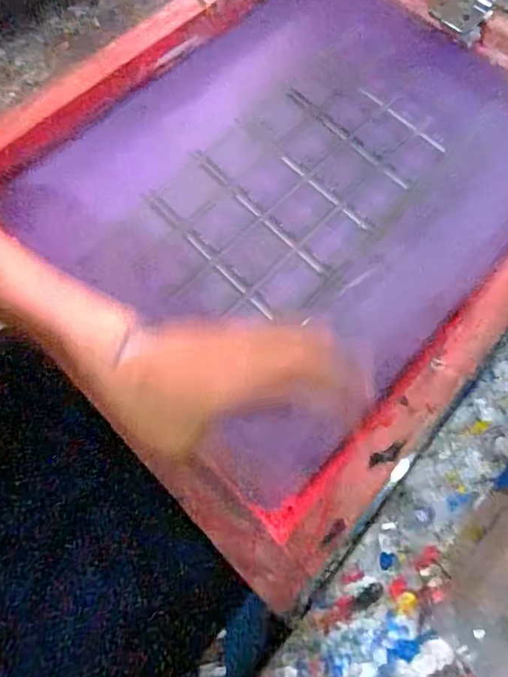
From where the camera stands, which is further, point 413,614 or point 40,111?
point 40,111

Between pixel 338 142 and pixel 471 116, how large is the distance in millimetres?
144

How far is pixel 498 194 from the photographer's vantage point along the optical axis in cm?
45.6

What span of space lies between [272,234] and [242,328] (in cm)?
9.3

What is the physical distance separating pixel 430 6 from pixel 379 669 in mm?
592

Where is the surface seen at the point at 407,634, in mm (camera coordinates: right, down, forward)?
(111, 194, 404)

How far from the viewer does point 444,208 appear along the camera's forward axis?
1.514 feet

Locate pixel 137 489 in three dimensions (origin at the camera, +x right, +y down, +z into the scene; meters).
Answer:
(-0.085, 0.103, 0.423)

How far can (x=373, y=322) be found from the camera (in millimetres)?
439

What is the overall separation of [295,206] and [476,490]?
282 mm

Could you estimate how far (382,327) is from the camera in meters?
0.44

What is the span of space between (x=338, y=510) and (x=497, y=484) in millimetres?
135

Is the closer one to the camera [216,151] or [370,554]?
[370,554]

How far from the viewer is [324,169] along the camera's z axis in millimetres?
474

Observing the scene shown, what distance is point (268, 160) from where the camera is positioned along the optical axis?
47.5 centimetres

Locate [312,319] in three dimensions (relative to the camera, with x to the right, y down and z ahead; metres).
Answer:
(0.054, -0.024, 0.444)

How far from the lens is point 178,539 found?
421 millimetres

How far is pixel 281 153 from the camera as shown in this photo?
1.557ft

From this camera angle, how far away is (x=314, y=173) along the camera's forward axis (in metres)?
0.47

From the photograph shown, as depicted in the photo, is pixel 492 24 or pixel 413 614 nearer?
pixel 413 614

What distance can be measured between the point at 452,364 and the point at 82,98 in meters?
0.45
